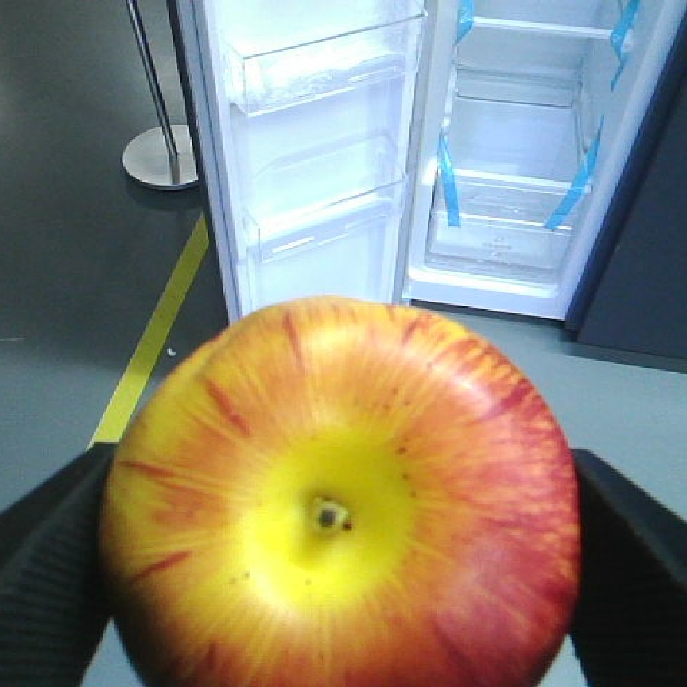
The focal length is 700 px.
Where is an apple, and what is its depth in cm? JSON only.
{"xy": [339, 500], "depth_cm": 9.6}
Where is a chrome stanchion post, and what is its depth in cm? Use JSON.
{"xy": [158, 158], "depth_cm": 194.4}
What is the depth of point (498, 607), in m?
0.088
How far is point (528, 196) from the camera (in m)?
1.404
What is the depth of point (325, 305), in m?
0.113
